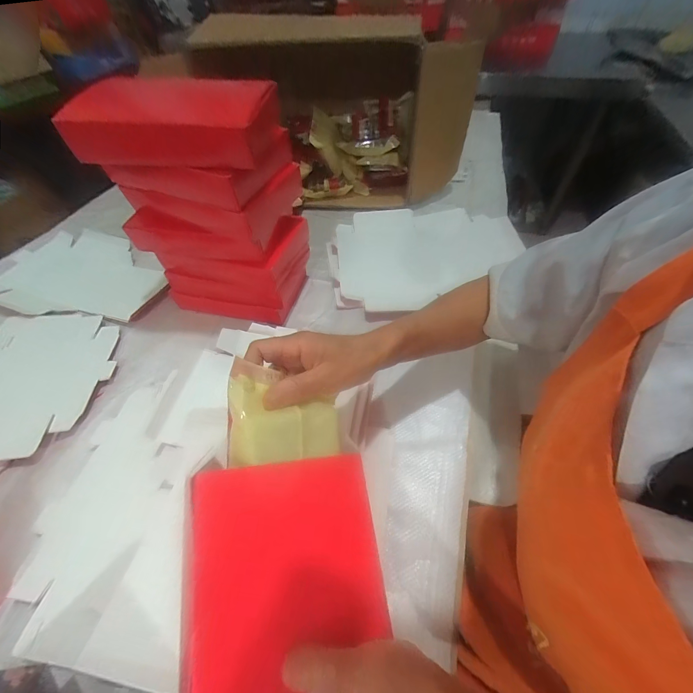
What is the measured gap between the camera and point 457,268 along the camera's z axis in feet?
2.468

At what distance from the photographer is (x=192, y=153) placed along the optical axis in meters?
0.312

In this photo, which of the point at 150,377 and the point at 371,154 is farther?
the point at 371,154

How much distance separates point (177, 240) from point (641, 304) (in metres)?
0.490

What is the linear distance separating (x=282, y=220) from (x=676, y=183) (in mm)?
430

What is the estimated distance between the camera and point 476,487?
372 mm

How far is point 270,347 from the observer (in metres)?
0.253

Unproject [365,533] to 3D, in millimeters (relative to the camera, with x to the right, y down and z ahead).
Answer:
(15, 145, 242)

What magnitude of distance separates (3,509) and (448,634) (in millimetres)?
499

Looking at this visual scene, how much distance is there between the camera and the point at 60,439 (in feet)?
1.330

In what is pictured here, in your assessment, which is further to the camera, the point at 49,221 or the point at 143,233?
the point at 49,221

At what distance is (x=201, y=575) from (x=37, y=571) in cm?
28.1

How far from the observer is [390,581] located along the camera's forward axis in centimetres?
31.0

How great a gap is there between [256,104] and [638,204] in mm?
395

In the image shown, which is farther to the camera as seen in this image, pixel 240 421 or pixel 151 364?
pixel 151 364

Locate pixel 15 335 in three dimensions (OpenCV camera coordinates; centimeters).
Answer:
(-52.8, -1.7, 49.8)

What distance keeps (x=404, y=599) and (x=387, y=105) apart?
853mm

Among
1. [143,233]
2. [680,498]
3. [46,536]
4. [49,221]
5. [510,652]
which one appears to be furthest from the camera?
[49,221]

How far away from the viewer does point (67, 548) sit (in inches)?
12.62

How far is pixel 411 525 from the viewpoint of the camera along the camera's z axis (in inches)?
13.25

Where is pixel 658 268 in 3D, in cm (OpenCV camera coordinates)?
(17.8, -4.5, 17.8)

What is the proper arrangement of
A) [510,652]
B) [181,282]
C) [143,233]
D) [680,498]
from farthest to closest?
[181,282], [143,233], [510,652], [680,498]

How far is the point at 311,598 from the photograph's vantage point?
19.6 centimetres
